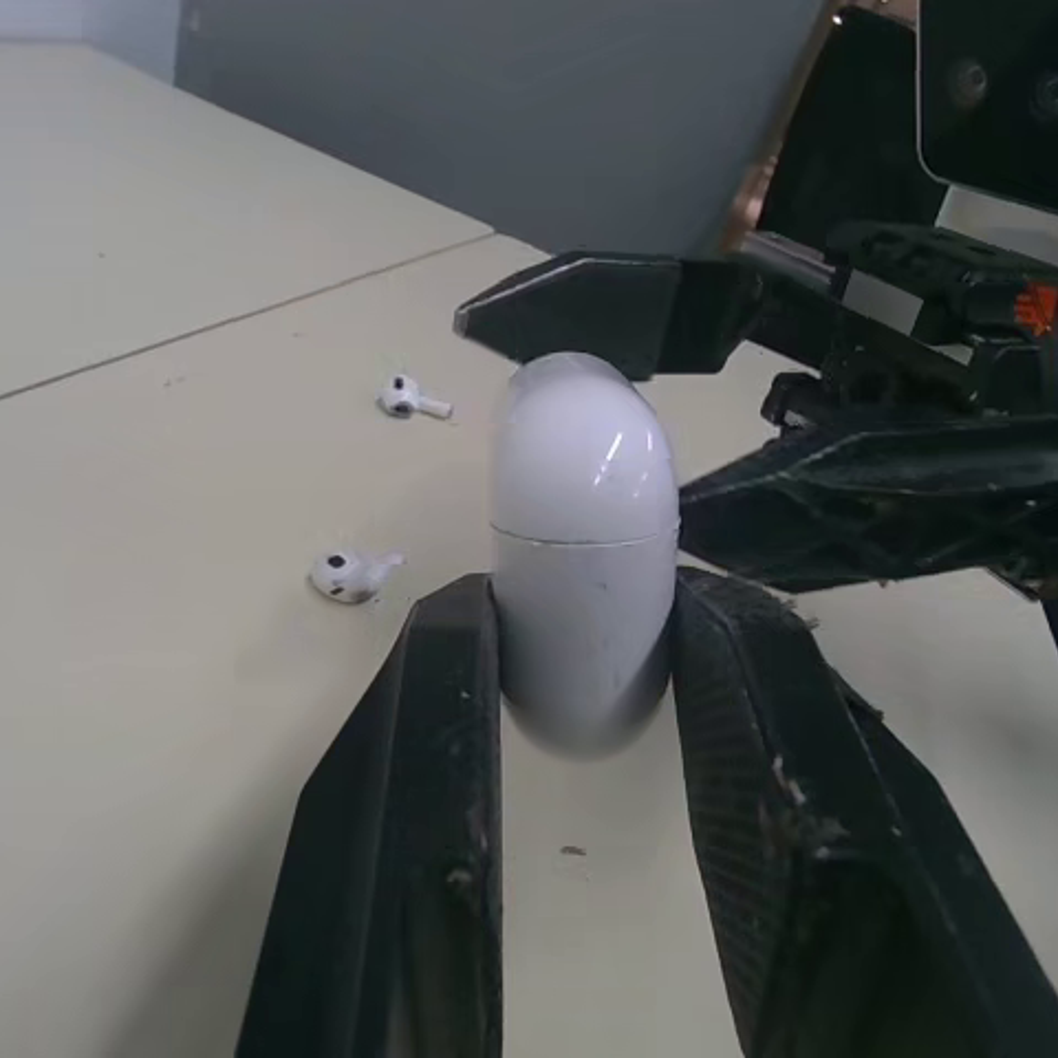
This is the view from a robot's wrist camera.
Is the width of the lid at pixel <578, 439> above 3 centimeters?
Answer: No.
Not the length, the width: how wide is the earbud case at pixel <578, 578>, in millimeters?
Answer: 18 millimeters.
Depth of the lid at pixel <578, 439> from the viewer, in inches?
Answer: 3.3 inches.
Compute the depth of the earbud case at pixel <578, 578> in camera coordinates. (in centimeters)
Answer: 8.3 centimeters.
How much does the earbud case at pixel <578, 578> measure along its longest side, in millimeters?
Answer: 43 millimeters.
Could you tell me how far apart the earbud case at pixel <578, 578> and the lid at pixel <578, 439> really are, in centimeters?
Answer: 1.4 centimeters.
